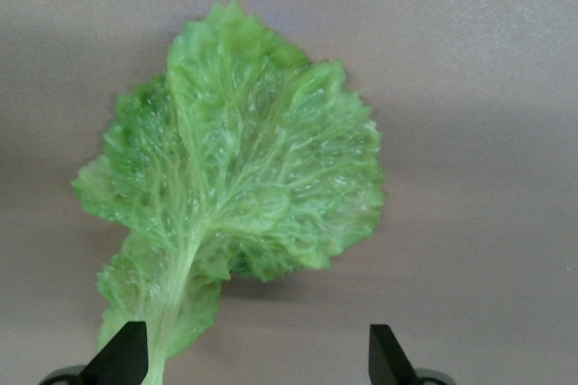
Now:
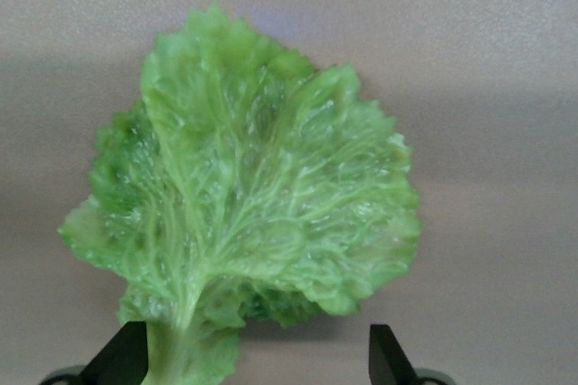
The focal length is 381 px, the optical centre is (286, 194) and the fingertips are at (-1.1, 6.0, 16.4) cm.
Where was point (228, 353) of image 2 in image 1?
[211, 306]
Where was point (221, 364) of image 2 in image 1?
[204, 316]
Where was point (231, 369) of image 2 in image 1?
[211, 322]
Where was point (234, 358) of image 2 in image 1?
[215, 311]
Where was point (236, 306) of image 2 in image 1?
[225, 261]
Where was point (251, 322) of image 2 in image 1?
[235, 277]
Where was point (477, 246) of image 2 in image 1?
[429, 220]
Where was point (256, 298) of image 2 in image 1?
[241, 256]
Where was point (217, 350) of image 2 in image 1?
[203, 303]
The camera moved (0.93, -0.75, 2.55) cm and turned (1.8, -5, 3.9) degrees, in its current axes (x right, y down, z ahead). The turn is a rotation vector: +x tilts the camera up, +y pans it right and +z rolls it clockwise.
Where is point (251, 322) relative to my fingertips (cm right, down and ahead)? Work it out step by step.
Same point in image 1: (235, 277)
Lens distortion: small
With the camera's turn undone = (235, 277) rotated by (-1.8, 5, -3.9) degrees = (274, 291)
Parallax in y = 291 - 322 = -31 px
Pixels from centre = 291 - 194 = 97 px
Depth = (focal length * move down - pixels from centre * move ahead) / parallax = (381 * (-0.75) - 97 * 2.55) / (-31) = (-285.75 - 247.35) / (-31) = -533.1 / (-31) = 17.2 cm
Right of the camera = (x - centre x) * depth / focal length = (251 - 286) * 17.2 / 381 = -1.6 cm
Down from the camera = (y - centre y) * depth / focal length = (322 - 194) * 17.2 / 381 = 5.8 cm
Offset = (right, down, depth) - fingertips = (-1.6, 5.8, 17.2) - (-1.1, 6.0, 16.4) = (-0.5, -0.2, 0.8) cm
Between the fingers? maybe
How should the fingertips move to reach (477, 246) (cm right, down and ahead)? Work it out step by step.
Same point in image 1: (429, 220)
Lens distortion: small
With the camera's turn undone = (429, 220) rotated by (-1.8, 5, -3.9) degrees = (471, 222)
Parallax in y = 222 - 246 = -24 px
Pixels from centre = 222 - 194 = 28 px
Depth = (focal length * move down - pixels from centre * move ahead) / parallax = (381 * (-0.75) - 28 * 2.55) / (-24) = (-285.75 - 71.4) / (-24) = -357.15 / (-24) = 14.9 cm
Right of the camera = (x - centre x) * depth / focal length = (477 - 286) * 14.9 / 381 = 7.5 cm
Down from the camera = (y - centre y) * depth / focal length = (246 - 194) * 14.9 / 381 = 2.0 cm
Offset = (right, down, depth) - fingertips = (7.5, 2.0, 14.9) - (-1.1, 6.0, 16.4) = (8.6, -4.0, -1.5) cm
Between the fingers? no
